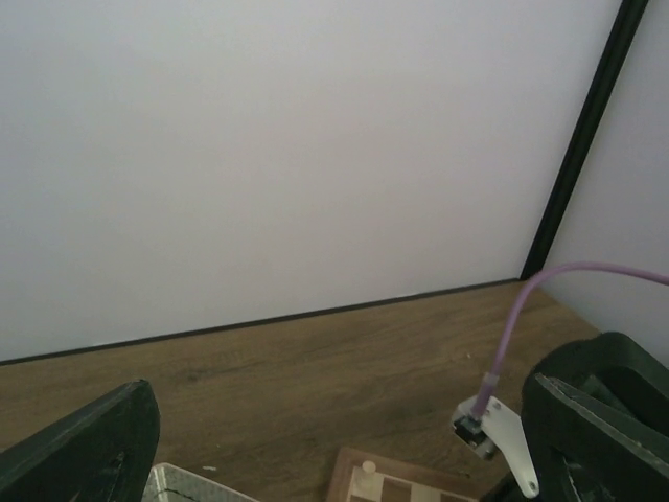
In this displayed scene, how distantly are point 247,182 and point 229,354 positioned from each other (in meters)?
0.260

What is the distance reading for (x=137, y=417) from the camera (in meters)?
0.086

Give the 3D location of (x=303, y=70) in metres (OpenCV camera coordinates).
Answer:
(-0.049, -0.255, 0.566)

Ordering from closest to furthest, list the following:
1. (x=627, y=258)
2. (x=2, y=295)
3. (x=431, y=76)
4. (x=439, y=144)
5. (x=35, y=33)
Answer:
(x=35, y=33), (x=2, y=295), (x=431, y=76), (x=439, y=144), (x=627, y=258)

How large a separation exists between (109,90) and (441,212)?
57.4 centimetres

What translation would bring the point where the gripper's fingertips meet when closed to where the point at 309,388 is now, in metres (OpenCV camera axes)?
(-0.041, 0.154, 0.483)

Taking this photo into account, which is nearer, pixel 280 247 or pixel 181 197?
pixel 181 197

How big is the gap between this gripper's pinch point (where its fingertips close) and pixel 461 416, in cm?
27.3

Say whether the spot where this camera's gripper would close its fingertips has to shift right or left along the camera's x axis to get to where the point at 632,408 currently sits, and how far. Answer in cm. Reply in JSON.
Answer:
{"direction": "right", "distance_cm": 16.0}

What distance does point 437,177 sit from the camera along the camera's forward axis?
74.4 centimetres

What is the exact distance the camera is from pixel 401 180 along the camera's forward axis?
717 mm

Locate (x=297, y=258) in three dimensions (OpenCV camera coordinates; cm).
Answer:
(-7.1, 0.7, 70.7)

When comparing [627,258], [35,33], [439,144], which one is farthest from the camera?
[627,258]

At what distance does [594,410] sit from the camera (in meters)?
0.073

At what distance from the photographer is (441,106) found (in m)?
0.679

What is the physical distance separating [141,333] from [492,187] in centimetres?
69.3

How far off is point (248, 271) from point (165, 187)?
0.189 meters

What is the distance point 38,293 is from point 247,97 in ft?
1.303

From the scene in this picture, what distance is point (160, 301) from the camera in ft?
2.107

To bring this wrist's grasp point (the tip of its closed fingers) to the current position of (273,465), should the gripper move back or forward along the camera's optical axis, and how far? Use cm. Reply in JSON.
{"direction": "forward", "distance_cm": 37.3}

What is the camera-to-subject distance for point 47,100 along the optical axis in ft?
1.535

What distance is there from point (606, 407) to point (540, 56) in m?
0.799

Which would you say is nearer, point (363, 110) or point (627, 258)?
point (363, 110)

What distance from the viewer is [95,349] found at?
24.02 inches

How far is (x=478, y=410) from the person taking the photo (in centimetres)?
32.5

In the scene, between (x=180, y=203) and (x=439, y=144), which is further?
(x=439, y=144)

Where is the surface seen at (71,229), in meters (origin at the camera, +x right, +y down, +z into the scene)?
(-0.357, -0.033, 0.542)
